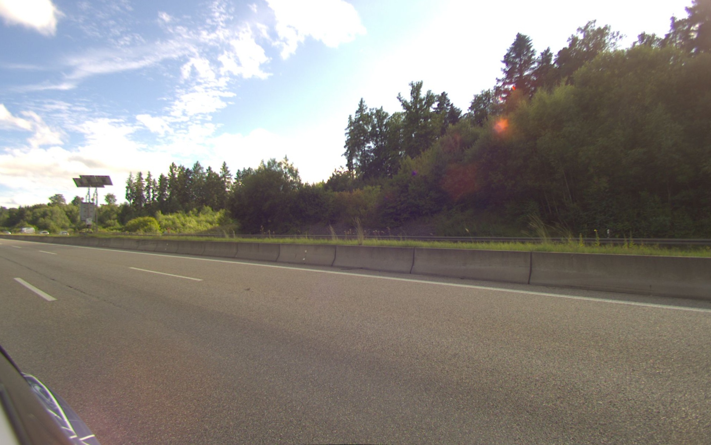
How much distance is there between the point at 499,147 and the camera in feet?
103

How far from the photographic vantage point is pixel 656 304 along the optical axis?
22.1 feet

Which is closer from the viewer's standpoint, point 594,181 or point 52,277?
point 52,277

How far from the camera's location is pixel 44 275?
13.2 meters

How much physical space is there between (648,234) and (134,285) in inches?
1149

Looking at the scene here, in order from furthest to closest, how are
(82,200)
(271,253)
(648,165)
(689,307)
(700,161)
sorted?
(82,200)
(648,165)
(700,161)
(271,253)
(689,307)

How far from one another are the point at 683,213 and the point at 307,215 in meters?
38.5

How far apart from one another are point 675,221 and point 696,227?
1068 millimetres

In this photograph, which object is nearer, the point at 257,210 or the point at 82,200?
the point at 82,200

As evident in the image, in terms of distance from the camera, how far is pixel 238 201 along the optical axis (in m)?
57.7

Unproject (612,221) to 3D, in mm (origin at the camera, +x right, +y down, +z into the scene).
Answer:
(18196, 16, 25634)

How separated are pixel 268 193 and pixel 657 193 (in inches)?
1676

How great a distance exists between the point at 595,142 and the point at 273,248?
24543 mm

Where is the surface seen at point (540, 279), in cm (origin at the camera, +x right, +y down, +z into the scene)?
(470, 138, 911)

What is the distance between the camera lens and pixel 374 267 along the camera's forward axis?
496 inches

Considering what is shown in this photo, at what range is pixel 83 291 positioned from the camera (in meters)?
9.42

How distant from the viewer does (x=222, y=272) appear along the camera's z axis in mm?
12977

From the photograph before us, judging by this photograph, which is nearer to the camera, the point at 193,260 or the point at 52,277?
the point at 52,277

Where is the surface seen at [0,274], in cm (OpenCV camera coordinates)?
(-1266, 189, 1337)

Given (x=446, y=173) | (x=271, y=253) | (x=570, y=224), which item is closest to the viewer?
(x=271, y=253)

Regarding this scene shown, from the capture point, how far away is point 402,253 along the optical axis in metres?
12.0

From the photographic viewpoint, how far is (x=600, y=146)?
81.2 feet

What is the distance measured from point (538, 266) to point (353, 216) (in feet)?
117
